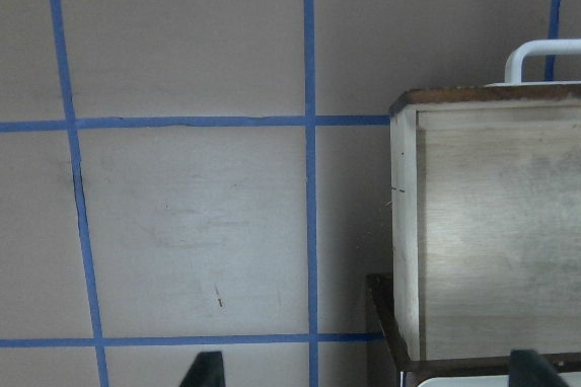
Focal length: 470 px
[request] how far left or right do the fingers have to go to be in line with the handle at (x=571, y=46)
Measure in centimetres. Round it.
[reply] For the handle at (x=571, y=46): 17cm to the right.
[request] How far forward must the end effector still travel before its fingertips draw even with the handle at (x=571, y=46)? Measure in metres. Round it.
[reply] 0.24m along the approach axis.
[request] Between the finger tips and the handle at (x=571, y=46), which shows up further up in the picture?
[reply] The handle at (x=571, y=46) is further up in the picture.
